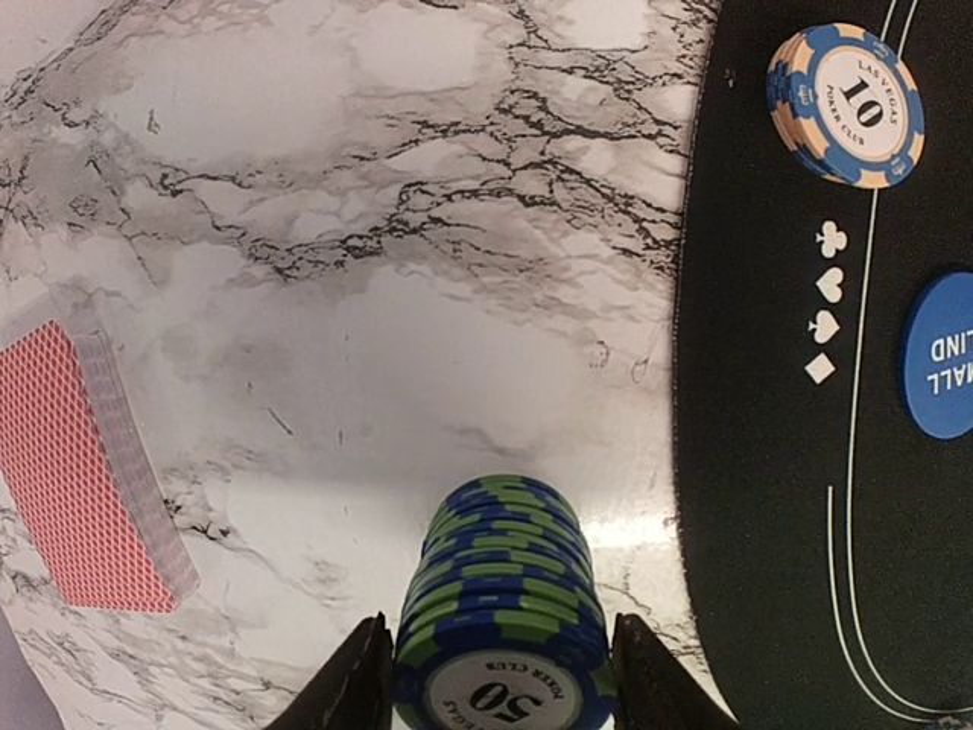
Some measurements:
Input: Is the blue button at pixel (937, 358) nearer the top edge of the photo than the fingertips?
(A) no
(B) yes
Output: B
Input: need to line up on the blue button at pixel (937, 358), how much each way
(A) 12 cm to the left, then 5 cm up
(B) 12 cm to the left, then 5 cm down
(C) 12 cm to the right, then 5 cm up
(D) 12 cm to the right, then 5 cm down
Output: C
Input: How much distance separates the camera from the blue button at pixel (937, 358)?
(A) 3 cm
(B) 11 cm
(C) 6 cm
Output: B
